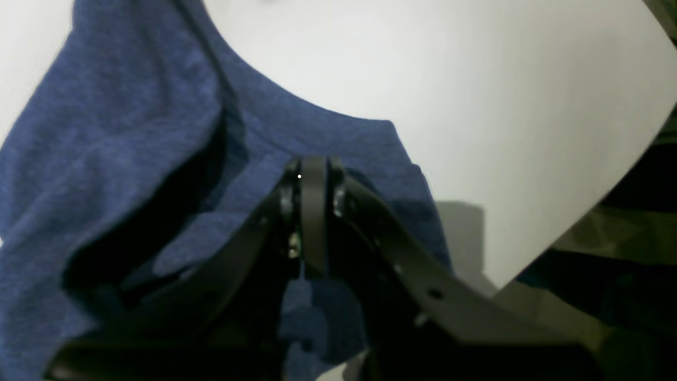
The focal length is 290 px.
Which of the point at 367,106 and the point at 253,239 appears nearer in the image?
the point at 253,239

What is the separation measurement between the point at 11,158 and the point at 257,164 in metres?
0.13

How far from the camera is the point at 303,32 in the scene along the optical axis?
149 mm

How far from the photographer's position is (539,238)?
0.474ft

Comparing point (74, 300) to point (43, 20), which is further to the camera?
point (43, 20)

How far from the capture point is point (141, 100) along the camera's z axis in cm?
13.6

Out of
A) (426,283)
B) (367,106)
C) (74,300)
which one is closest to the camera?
(426,283)

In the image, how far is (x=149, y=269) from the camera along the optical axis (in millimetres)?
136

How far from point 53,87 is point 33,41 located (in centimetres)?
3.4

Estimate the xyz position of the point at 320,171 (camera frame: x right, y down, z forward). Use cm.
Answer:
(-0.6, -0.6, 9.6)

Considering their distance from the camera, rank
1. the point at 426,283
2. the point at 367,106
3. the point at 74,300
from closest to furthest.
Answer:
the point at 426,283 → the point at 74,300 → the point at 367,106

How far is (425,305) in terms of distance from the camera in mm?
55

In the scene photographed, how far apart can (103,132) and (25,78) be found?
0.228 feet

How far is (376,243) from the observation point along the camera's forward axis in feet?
0.24

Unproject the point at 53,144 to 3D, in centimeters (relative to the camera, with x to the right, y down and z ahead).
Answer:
(-14.7, -2.4, 14.8)

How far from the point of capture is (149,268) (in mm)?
136

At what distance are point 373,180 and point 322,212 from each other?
60 mm

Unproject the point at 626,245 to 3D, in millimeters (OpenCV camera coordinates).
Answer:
(911, 173, 905)

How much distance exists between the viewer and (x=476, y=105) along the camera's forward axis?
0.15m

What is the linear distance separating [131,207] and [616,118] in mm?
225

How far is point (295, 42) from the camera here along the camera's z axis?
14.9 centimetres

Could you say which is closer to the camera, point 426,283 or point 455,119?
point 426,283

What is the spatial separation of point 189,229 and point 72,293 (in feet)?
0.15
